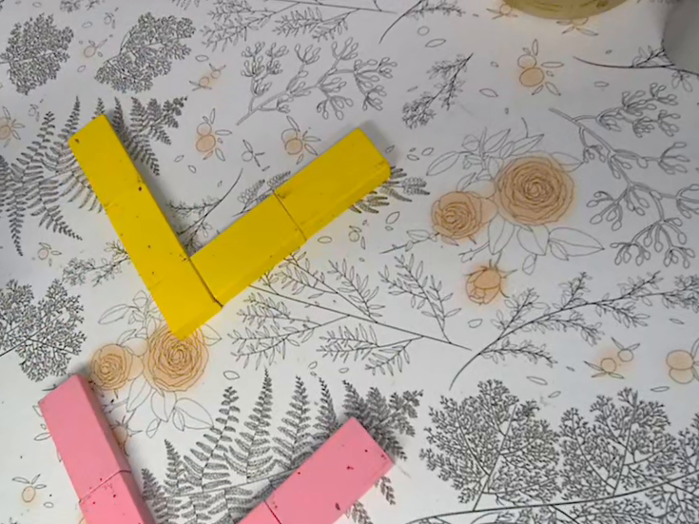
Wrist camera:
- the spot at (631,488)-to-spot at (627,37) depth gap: 3.0 inches
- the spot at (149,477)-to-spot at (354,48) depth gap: 3.1 inches
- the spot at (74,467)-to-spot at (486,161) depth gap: 2.2 inches
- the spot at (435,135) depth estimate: 15.5 inches
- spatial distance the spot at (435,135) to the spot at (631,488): 7.8 inches
